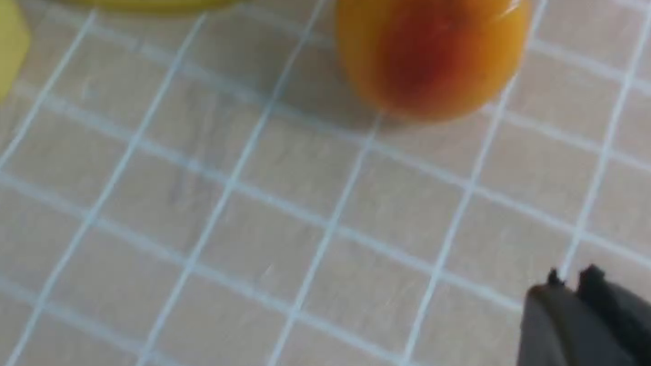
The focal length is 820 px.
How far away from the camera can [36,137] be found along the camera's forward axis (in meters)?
0.362

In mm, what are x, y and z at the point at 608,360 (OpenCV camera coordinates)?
(31, 19, 95)

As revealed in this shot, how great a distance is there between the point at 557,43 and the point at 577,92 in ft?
0.087

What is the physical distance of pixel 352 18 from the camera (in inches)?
12.95

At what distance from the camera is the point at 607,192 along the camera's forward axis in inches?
14.61

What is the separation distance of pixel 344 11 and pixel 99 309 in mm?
158

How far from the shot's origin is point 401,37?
1.035ft

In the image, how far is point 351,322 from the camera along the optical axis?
1.122 feet

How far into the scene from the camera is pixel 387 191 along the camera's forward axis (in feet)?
1.196

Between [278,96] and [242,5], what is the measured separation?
0.052 metres

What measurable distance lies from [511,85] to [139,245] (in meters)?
0.184

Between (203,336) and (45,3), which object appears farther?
(45,3)

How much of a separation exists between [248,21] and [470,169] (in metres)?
0.124

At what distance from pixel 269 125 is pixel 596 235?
0.483 feet

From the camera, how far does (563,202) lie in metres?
0.368

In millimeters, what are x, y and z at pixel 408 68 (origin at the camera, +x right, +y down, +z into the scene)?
(32, -44, 321)

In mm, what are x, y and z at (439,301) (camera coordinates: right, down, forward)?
(46, 49, 348)

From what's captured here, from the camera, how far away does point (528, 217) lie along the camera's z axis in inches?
14.34

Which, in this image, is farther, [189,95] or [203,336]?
[189,95]

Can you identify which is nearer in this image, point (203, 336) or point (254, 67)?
point (203, 336)

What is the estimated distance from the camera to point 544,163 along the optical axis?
0.374m
